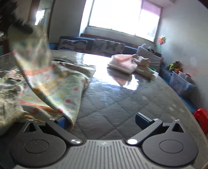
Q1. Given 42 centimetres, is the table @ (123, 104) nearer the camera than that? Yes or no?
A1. yes

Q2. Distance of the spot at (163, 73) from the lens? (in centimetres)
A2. 165.5 centimetres

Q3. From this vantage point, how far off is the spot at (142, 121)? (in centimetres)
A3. 10.3 centimetres

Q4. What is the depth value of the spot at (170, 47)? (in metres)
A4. 1.698 metres

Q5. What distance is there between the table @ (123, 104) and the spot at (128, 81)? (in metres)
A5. 0.150 metres

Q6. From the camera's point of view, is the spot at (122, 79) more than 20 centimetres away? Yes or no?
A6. yes

